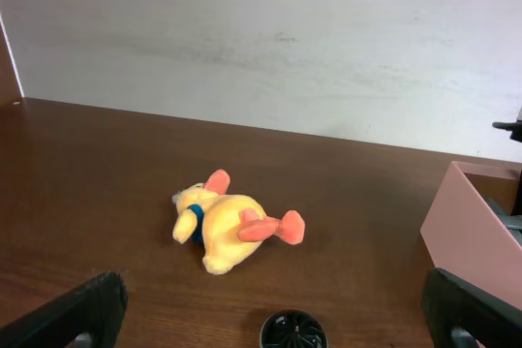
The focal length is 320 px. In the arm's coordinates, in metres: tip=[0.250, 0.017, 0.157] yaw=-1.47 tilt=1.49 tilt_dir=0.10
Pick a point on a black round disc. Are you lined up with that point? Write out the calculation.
Black round disc: pixel (291, 330)
Where the gripper would land if it went straight down: below the picture
Offset right in the picture ~ 0.030 m
Offset up in the picture ~ 0.082 m
Picture right, in the arm's axes = (cos(yaw), sin(yaw)) = (cos(-1.47), sin(-1.47)) = (0.101, -0.995)
Picture up, in the arm's axes = (-sin(yaw), cos(yaw)) = (0.995, 0.101)
Move = offset right * picture right + offset up * picture up = 0.030 * (0.101, -0.995) + 0.082 * (0.995, 0.101) = (0.085, -0.022) m
Target = tip + move = (0.250, 0.017) + (0.085, -0.022) = (0.335, -0.005) m
Distance to move = sqrt(0.085**2 + (-0.022)**2) = 0.088 m
Lined up (within 0.02 m)? 0.088 >= 0.02, so no
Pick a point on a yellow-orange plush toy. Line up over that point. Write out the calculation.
Yellow-orange plush toy: pixel (224, 221)
Where the gripper would land if it went straight down: below the picture
Offset right in the picture ~ -0.033 m
Offset up in the picture ~ 0.168 m
Picture right, in the arm's axes = (cos(yaw), sin(yaw)) = (cos(-1.47), sin(-1.47)) = (0.101, -0.995)
Picture up, in the arm's axes = (-sin(yaw), cos(yaw)) = (0.995, 0.101)
Move = offset right * picture right + offset up * picture up = -0.033 * (0.101, -0.995) + 0.168 * (0.995, 0.101) = (0.164, 0.050) m
Target = tip + move = (0.250, 0.017) + (0.164, 0.050) = (0.414, 0.067) m
Distance to move = sqrt(0.164**2 + 0.050**2) = 0.171 m
Lined up to begin with (within 0.02 m)? 0.171 >= 0.02, so no
